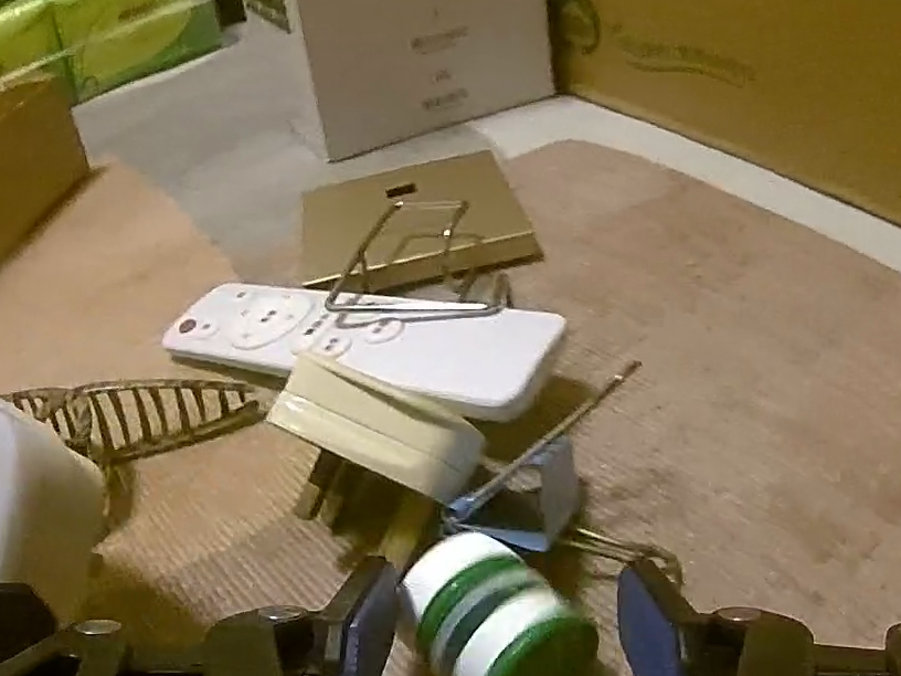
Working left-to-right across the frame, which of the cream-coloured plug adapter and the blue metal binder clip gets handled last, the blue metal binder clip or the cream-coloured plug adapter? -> the blue metal binder clip
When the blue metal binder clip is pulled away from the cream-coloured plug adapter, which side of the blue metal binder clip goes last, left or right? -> left
